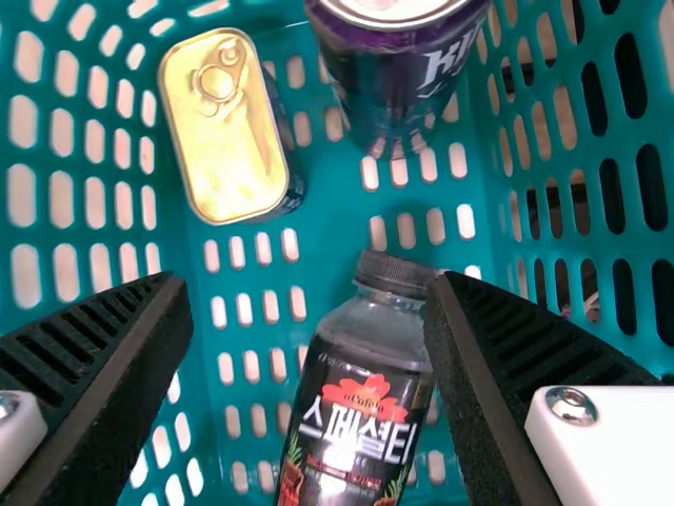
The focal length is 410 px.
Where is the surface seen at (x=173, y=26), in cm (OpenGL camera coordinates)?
(-9.7, 13.0, -24.1)

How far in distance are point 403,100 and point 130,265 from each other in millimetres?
168

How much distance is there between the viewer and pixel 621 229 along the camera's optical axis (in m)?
0.134

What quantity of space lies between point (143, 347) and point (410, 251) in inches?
7.36

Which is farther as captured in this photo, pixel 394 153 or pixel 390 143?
pixel 394 153

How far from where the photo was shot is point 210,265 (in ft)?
0.890

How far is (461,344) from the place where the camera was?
3.53 inches

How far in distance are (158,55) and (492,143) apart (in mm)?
205

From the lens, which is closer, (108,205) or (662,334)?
(662,334)

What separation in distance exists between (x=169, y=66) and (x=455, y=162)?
17.0cm

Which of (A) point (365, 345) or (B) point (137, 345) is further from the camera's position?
(A) point (365, 345)

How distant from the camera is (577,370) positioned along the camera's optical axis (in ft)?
0.260

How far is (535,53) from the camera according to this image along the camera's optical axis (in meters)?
0.171

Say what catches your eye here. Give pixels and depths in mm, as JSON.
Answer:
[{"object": "purple can", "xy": [395, 79], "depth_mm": 127}, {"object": "coffee bottle", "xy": [353, 423], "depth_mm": 187}]

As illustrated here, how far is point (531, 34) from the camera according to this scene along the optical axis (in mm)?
173

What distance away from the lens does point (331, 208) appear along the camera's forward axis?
25.9 cm

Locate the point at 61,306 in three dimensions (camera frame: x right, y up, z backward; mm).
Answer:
(-123, -27, -181)

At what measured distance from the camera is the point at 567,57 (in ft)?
0.492
